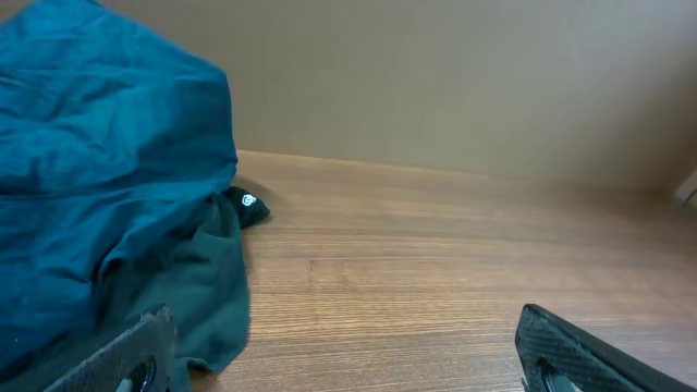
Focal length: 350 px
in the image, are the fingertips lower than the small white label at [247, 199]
Yes.
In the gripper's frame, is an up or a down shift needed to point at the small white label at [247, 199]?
down
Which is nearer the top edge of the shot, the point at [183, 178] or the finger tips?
The point at [183, 178].
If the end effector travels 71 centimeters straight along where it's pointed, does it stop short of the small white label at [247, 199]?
No.
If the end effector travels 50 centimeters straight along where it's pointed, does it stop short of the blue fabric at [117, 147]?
No.
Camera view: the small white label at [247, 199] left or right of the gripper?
left
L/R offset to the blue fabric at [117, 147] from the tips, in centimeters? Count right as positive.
-19.0
